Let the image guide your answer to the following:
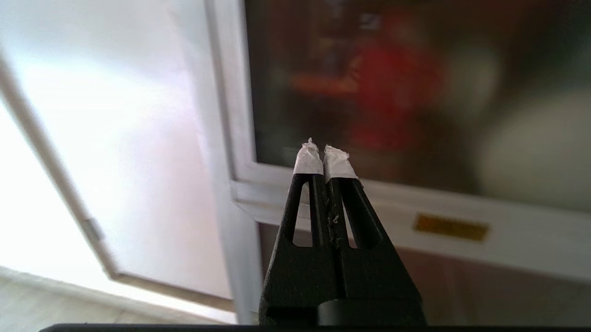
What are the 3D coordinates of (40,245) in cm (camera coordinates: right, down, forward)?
(-97.0, 29.9, 111.7)

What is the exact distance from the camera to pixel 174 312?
115.9cm

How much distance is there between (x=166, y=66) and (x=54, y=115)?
1.279 feet

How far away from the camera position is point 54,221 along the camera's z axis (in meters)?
0.990

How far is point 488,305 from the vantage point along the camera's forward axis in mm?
449

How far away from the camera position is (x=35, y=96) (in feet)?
2.392

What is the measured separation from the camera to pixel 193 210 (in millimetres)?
834

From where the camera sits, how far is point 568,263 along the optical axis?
375mm

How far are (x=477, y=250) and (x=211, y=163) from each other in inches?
14.81

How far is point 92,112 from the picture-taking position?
2.345ft

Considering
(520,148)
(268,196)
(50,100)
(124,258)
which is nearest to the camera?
(520,148)

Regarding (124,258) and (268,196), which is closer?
(268,196)

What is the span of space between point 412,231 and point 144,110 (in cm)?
61.3

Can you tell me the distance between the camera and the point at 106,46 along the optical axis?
0.604 metres

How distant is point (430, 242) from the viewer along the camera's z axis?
39.9 cm

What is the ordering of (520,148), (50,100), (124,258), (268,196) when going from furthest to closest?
(124,258), (50,100), (268,196), (520,148)

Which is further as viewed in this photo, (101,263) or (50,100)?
(101,263)

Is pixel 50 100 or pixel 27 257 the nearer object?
pixel 50 100

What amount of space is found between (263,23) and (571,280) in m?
0.502

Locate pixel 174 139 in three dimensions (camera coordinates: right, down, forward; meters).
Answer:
(-0.288, -0.066, 0.702)

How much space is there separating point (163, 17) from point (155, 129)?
25.7cm

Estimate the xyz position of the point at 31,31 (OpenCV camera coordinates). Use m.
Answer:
(-0.563, -0.287, 0.627)

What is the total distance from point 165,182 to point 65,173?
0.349 metres
